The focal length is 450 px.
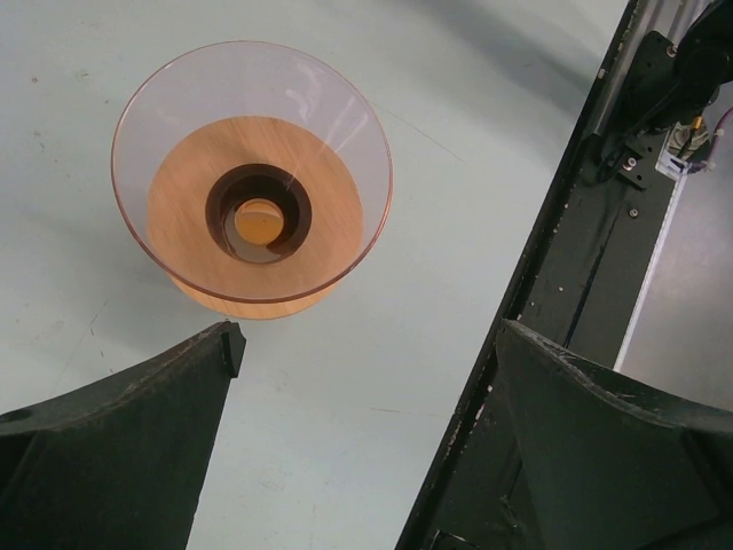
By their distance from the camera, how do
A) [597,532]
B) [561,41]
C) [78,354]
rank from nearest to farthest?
[597,532], [78,354], [561,41]

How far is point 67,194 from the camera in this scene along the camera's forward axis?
360 millimetres

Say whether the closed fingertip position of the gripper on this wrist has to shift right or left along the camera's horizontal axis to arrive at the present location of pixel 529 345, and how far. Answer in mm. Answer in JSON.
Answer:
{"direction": "right", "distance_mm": 46}

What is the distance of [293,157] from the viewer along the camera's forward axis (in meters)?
0.27

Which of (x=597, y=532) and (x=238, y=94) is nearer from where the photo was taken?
(x=597, y=532)

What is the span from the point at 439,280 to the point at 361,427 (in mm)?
154

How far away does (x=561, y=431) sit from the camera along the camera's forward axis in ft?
0.34

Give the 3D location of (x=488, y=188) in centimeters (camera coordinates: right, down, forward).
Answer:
(12.1, -9.3, 46.0)

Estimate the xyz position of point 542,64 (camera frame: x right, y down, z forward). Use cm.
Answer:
(19.4, -24.1, 50.1)

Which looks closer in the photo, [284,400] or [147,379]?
[147,379]

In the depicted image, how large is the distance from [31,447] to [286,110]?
0.727 ft

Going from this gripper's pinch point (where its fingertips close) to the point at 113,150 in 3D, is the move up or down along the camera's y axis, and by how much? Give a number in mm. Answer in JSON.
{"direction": "up", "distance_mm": 68}

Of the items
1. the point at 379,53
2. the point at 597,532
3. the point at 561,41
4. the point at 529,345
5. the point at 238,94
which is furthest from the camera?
the point at 561,41

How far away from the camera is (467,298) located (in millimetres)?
436

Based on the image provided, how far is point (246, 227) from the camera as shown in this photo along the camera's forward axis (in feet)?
0.87

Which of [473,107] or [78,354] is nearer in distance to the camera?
[78,354]

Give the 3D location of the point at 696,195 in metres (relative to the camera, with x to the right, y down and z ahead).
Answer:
(0.388, -0.099, 0.526)

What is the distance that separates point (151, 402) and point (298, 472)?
31.0 centimetres

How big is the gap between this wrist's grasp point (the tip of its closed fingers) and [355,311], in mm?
257

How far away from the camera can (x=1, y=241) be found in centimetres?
34.4

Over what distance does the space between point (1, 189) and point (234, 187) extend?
0.23m

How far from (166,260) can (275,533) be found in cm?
25.1

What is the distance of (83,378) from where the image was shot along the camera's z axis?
0.34 m

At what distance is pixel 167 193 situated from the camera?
248 mm

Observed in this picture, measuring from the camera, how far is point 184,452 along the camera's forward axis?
112 millimetres

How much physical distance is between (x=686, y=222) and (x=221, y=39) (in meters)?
0.54

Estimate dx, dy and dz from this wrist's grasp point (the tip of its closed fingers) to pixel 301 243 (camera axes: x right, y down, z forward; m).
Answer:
(-0.038, -0.038, 0.112)
